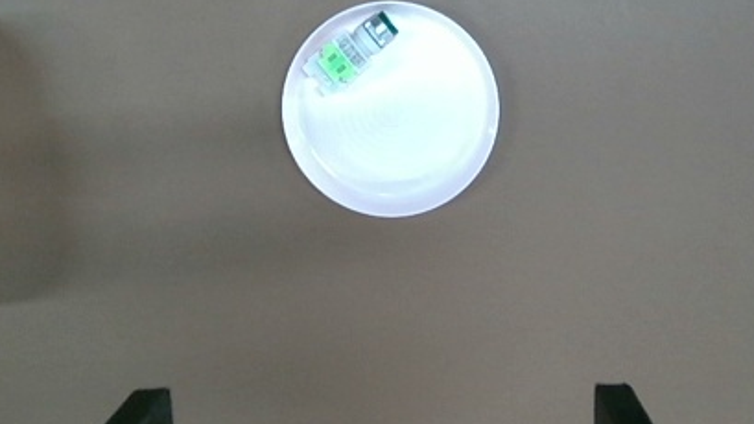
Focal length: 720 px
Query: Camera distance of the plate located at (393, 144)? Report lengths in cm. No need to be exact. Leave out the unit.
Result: 62
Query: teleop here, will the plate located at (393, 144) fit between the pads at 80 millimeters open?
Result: No.
